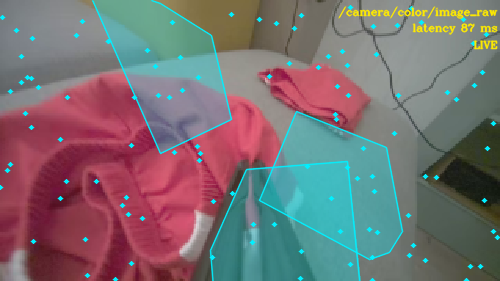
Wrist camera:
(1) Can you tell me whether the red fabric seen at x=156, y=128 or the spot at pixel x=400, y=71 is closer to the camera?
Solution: the red fabric seen at x=156, y=128
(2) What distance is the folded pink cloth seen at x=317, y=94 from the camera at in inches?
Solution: 12.0 in
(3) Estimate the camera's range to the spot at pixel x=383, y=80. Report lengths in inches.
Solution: 27.7 in
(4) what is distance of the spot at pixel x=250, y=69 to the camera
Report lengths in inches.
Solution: 15.3 in
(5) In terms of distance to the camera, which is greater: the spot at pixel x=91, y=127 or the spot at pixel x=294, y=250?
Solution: the spot at pixel x=91, y=127
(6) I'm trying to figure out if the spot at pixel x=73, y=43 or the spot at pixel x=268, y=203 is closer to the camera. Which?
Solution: the spot at pixel x=268, y=203
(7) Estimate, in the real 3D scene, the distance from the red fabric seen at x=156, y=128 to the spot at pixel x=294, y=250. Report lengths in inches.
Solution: 4.1 in
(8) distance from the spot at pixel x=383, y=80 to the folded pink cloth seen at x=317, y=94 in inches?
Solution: 23.1 in
